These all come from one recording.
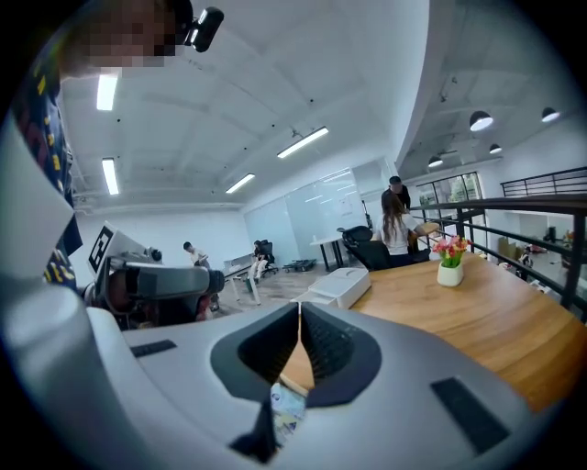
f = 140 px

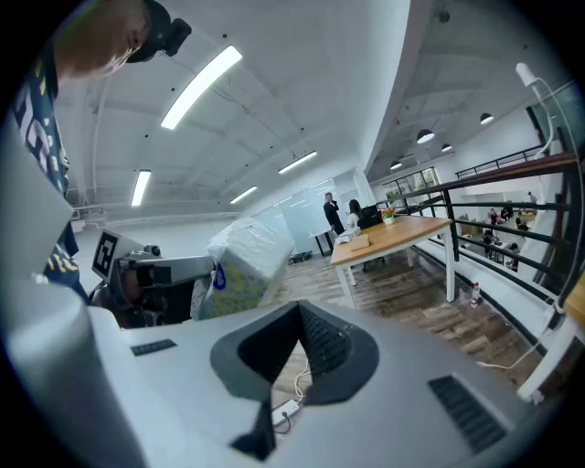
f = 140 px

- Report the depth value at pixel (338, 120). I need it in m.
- 3.21 metres.
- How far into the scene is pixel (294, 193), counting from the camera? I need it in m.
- 4.86 metres.
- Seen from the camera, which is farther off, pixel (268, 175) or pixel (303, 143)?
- Pixel (268, 175).
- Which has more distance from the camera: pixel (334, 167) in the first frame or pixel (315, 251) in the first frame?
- Pixel (315, 251) in the first frame.
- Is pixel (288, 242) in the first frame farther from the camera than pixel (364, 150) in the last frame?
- Yes.
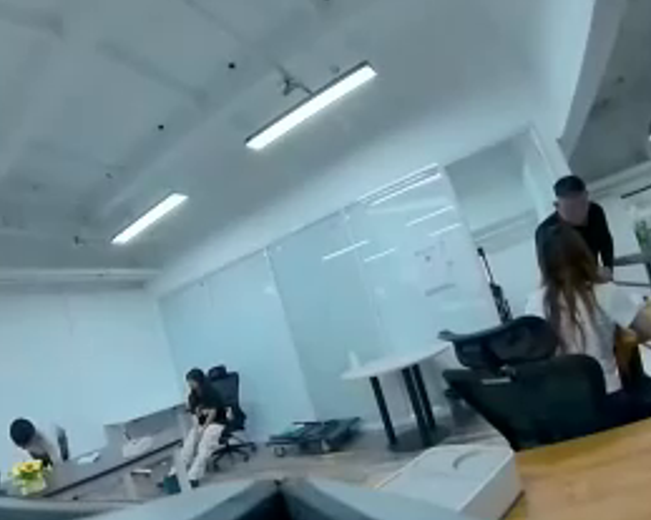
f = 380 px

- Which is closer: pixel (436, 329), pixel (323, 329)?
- Pixel (436, 329).
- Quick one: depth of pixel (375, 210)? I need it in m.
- 3.80 metres.
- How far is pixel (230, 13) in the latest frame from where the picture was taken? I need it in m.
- 2.69 metres.
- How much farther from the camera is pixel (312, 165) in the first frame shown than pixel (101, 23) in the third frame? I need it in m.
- 1.32 metres.
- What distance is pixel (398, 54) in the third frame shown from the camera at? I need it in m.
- 3.54 metres.
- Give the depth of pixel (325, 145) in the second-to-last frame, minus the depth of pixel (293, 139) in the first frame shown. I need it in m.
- 0.96 metres.
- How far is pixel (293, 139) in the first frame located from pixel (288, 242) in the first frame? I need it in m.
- 3.01 metres.
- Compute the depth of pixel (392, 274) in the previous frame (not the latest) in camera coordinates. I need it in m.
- 1.69 metres.
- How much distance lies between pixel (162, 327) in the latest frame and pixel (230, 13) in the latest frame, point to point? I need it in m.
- 4.20 metres.
